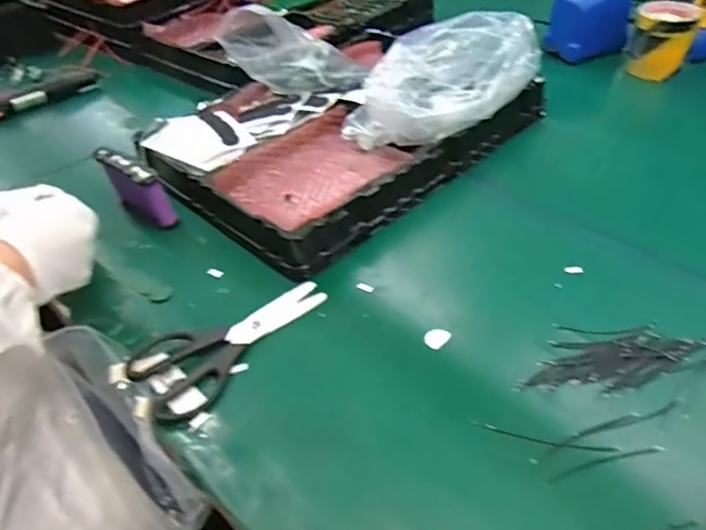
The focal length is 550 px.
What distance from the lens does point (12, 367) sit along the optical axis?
44.2 cm

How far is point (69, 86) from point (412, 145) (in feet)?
2.379

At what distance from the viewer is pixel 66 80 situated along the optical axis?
3.459 feet

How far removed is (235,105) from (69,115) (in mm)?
383

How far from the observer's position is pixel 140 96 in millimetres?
1101

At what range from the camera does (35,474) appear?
58.2cm

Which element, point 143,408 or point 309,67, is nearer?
point 143,408

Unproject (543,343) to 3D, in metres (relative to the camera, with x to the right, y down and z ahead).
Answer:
(0.174, 0.071, 0.499)

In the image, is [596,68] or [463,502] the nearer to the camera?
[463,502]

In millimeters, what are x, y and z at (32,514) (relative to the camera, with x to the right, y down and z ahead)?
(-320, 248, 558)

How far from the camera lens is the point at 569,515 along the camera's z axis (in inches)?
15.28

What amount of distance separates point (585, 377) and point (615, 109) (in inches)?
28.46

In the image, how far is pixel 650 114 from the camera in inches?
39.62

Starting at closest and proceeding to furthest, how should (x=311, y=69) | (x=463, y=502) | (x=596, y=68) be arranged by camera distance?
(x=463, y=502), (x=311, y=69), (x=596, y=68)

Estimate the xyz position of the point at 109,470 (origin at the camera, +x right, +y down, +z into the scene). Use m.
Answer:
(-0.250, 0.210, 0.572)

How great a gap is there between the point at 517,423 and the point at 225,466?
0.770ft

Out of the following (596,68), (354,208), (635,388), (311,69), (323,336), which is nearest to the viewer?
(635,388)

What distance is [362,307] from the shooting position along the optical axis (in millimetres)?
554

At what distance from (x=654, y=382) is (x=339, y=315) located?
287 mm

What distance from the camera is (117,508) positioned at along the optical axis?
0.578 meters

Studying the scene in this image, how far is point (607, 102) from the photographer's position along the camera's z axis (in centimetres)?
100.8

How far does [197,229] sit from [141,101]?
0.572 m

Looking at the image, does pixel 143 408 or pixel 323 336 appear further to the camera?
pixel 323 336
